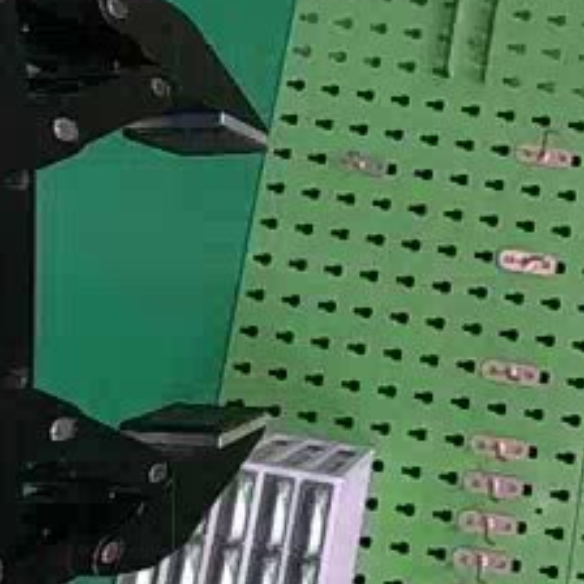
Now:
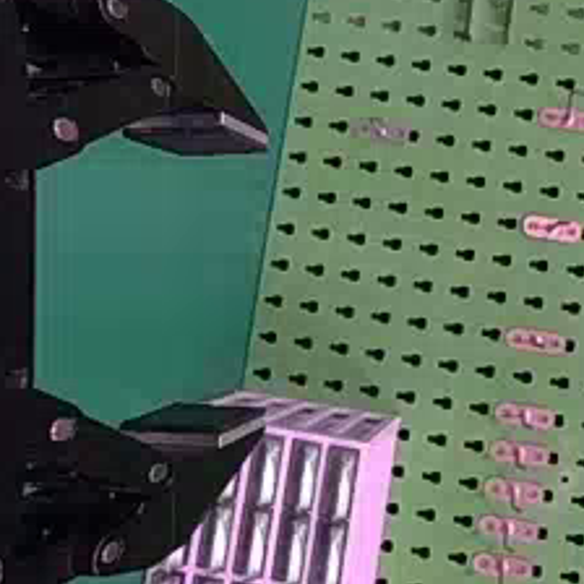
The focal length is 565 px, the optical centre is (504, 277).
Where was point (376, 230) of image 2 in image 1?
[353, 262]
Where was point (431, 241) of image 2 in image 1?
[408, 273]
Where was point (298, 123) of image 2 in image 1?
[277, 155]
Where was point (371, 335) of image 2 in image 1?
[346, 366]
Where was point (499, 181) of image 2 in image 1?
[476, 214]
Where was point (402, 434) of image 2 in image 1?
[377, 465]
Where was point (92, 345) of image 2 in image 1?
[61, 382]
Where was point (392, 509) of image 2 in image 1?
[365, 543]
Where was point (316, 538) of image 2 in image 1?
[287, 574]
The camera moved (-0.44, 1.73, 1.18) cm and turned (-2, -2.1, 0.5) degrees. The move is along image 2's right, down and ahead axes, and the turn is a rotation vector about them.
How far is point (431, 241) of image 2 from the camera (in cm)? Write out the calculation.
Same point in image 1: (408, 273)
Lens distortion: small
Without the rotation = (408, 273) rotated by (2, 2.1, -0.5) degrees = (429, 254)
Disparity in y = 254 - 241 = 13 px
Pixels from centre = 254 - 277 = -23 px
Depth = (focal length * move down - pixels from centre * move ahead) / disparity = (565 * 1.73 - (-23) * 1.18) / 13 = (977.45 - (-27.14)) / 13 = 1004.59 / 13 = 77.3 cm
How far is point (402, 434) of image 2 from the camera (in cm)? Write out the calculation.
Same point in image 1: (377, 465)
Lens distortion: small
Without the rotation = (377, 465) rotated by (2, 2.1, -0.5) degrees = (401, 443)
Disparity in y = 443 - 434 = 9 px, too small to triangulate
Estimated depth: about 76.0 cm
